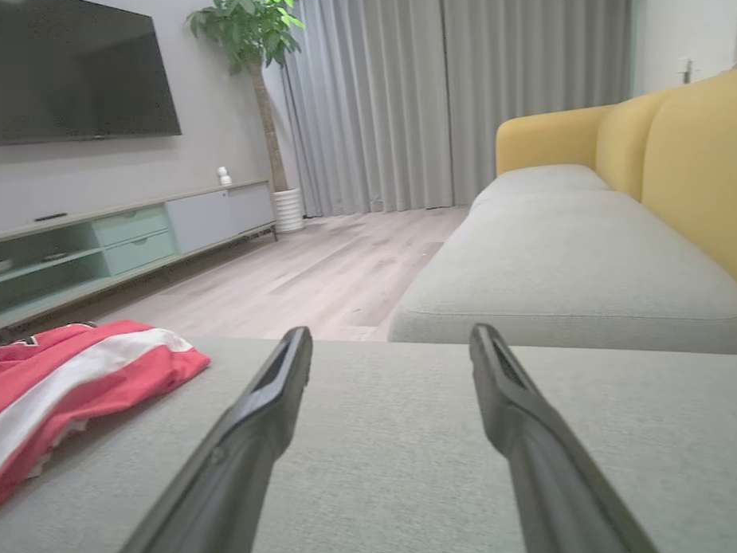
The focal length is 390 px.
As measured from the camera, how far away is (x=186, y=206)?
2475 mm

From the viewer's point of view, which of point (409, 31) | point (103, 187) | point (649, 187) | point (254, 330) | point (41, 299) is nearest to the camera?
point (649, 187)

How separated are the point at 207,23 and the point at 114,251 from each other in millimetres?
2008

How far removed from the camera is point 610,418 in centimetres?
27.7

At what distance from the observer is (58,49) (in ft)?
6.856

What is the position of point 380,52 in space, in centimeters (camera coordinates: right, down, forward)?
(10.8, -197.7, 360.3)

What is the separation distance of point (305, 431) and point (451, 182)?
3.669 meters

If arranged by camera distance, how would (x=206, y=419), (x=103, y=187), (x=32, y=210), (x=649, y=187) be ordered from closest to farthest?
1. (x=206, y=419)
2. (x=649, y=187)
3. (x=32, y=210)
4. (x=103, y=187)

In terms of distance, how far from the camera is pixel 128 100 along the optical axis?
2.450m

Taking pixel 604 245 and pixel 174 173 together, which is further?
pixel 174 173

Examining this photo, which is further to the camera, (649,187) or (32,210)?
(32,210)

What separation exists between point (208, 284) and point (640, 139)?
2183mm

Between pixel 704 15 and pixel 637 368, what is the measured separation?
2045 millimetres

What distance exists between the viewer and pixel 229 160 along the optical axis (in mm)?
3342

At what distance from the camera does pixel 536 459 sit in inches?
2.60

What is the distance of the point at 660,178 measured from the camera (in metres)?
1.126

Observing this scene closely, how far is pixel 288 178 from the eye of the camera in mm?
3949

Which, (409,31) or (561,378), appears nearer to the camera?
(561,378)

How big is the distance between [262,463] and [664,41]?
9.643 ft

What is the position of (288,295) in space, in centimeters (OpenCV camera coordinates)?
(-39.0, 9.4, 192.6)

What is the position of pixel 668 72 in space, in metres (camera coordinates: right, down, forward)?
(1.604, -1.099, 2.066)

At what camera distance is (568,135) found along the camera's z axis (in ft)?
8.132

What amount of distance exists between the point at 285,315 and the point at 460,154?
2.629m
